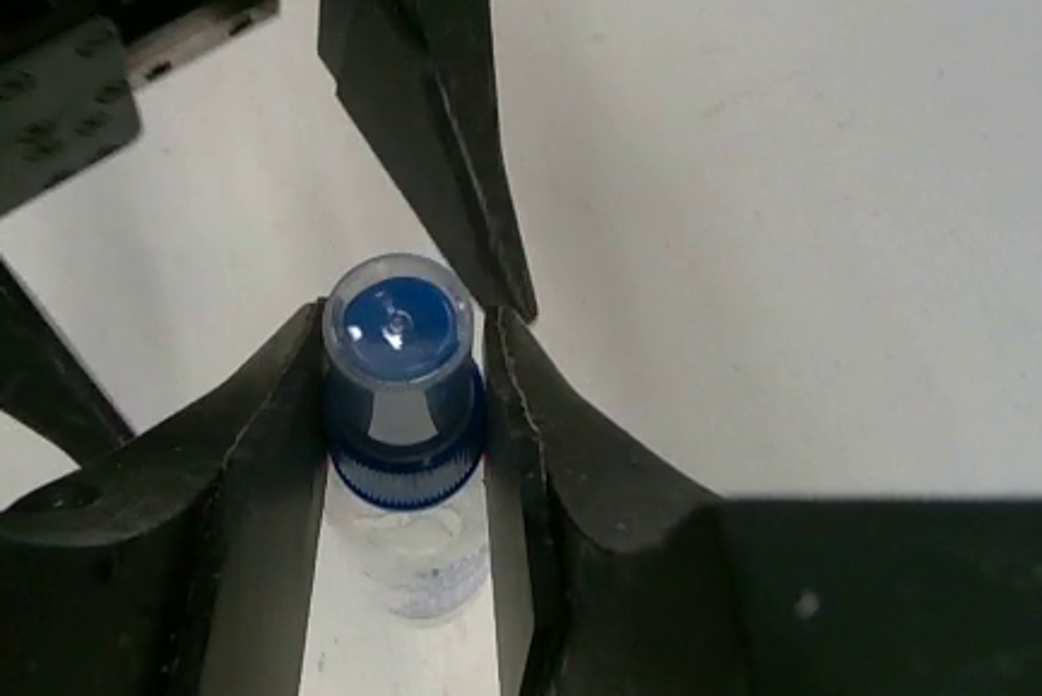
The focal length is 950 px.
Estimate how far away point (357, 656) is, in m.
0.354
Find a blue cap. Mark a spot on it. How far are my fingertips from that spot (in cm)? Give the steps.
Where the fingertips would meet: at (410, 328), depth ≈ 14.9 cm
Blue cap: at (405, 408), depth ≈ 10.5 cm
Forward = object depth − fingertip depth = 10.5 − 14.9 = -4.4 cm
Right of the fingertips ≈ 0.1 cm
Down from the fingertips ≈ 0.4 cm
Distance = √(forward² + right² + down²) = √((-4.4)² + 0.1² + 0.4²) = 4.4 cm
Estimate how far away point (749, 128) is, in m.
0.437
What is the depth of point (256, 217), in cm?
42.0
